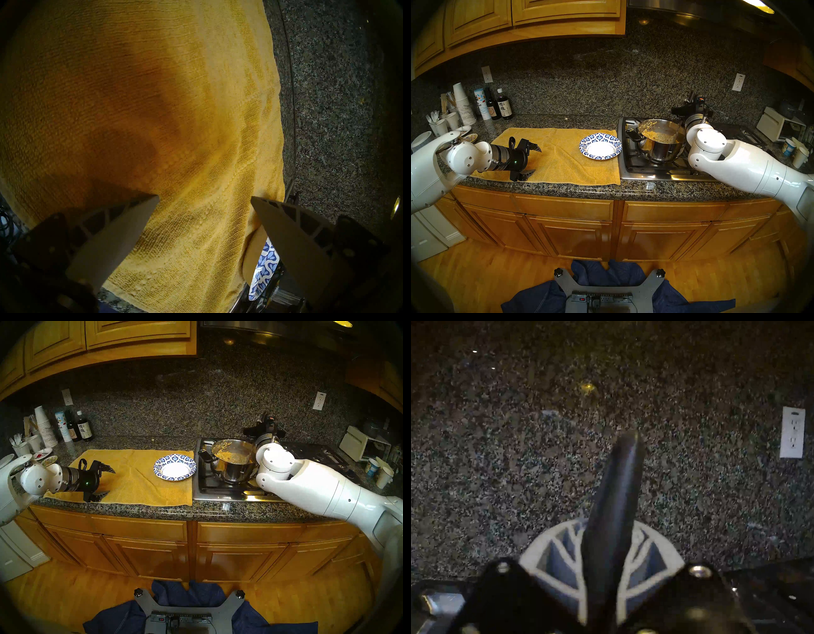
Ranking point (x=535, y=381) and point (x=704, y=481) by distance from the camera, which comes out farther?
Point (x=704, y=481).
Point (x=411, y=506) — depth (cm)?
40.6 cm.
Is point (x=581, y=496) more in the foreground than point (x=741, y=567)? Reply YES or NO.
YES.
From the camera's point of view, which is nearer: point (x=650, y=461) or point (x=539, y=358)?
Point (x=539, y=358).
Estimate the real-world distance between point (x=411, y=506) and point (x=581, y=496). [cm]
30.4 cm.
